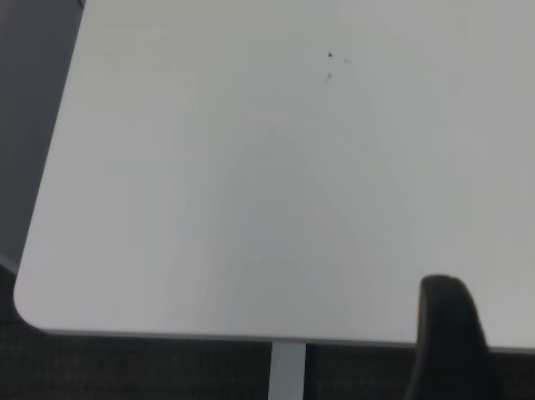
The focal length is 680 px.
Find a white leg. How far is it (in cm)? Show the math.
Pixel: (286, 382)
Opposite edges: (269, 384), (304, 386)
Apparent size = sqrt((304 - 269)**2 + (386 - 384)**2) = 35 px
Actual size ~ 6.8 cm
Depth = focal length * actual size / apparent size = 680 * 6.8 / 35 = 132.1 cm
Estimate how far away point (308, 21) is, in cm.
58.2
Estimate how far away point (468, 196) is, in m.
0.50
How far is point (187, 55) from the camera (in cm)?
57.5
